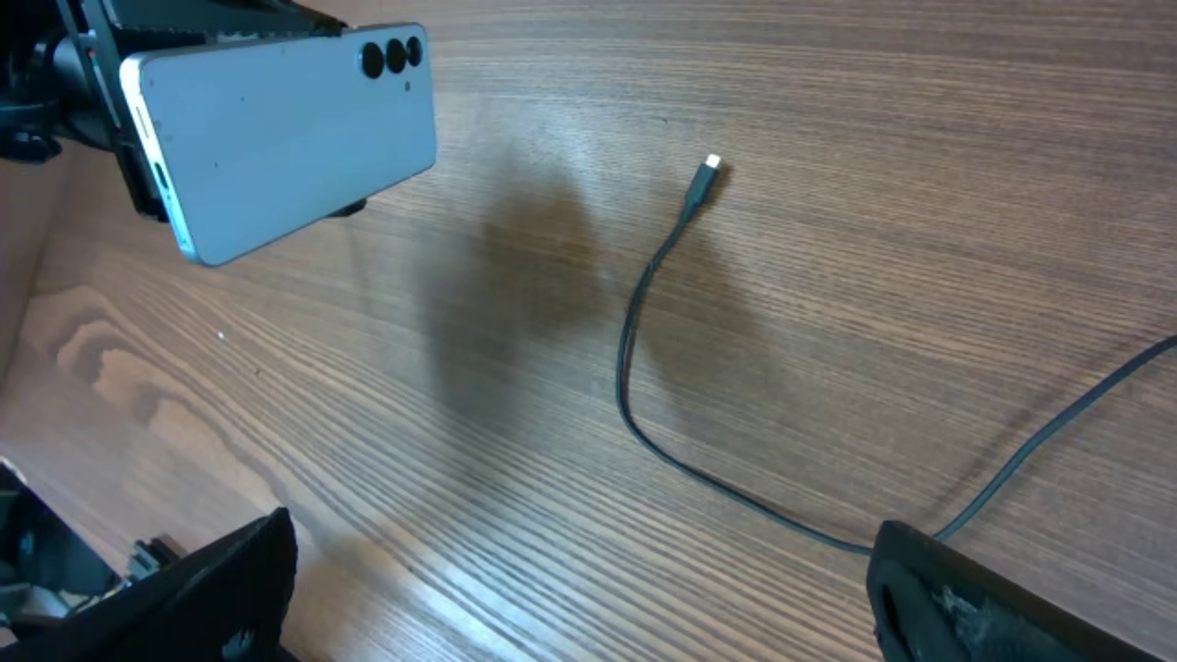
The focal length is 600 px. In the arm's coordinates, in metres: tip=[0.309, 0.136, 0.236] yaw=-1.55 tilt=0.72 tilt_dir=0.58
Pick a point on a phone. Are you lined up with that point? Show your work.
Phone: pixel (284, 122)
Going straight down, the gripper lands at: (780, 464)
Offset right in the image ≈ -0.148 m
Offset up in the image ≈ 0.132 m
Image right, in the arm's axes = (cos(yaw), sin(yaw)) = (cos(-1.55), sin(-1.55)) = (0.021, -1.000)
Image up, in the arm's axes = (-sin(yaw), cos(yaw)) = (1.000, 0.021)
Move = offset right × image right + offset up × image up = -0.148 × (0.021, -1.000) + 0.132 × (1.000, 0.021) = (0.129, 0.151) m
Goal = tip + move = (0.309, 0.136) + (0.129, 0.151) = (0.438, 0.287) m
Length of the move = √(0.129² + 0.151²) = 0.199 m
Lined up (within 0.02 m)? 0.199 ≥ 0.02, so no
